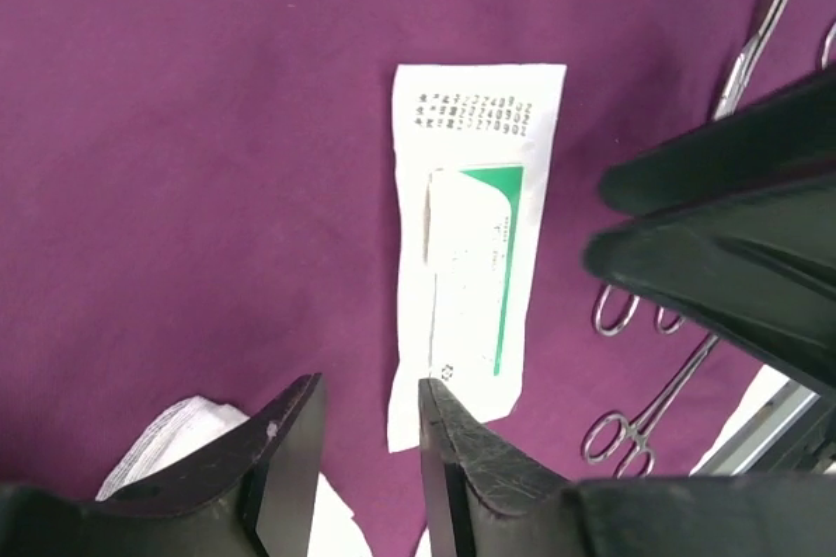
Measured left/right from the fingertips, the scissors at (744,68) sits 0.146 m right.
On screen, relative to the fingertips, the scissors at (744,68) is higher.
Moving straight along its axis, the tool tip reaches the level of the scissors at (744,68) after 0.132 m.
